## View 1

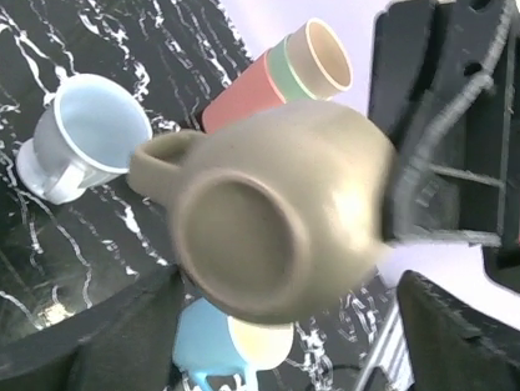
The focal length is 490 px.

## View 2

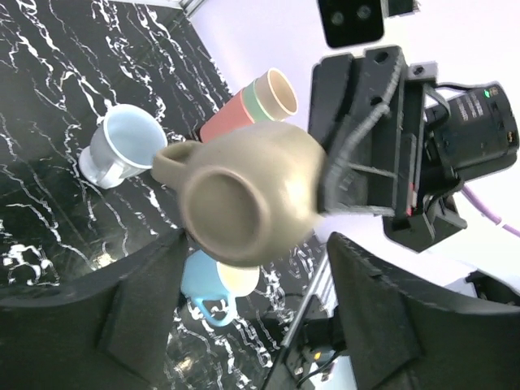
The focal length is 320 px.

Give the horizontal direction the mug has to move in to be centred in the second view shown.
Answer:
right
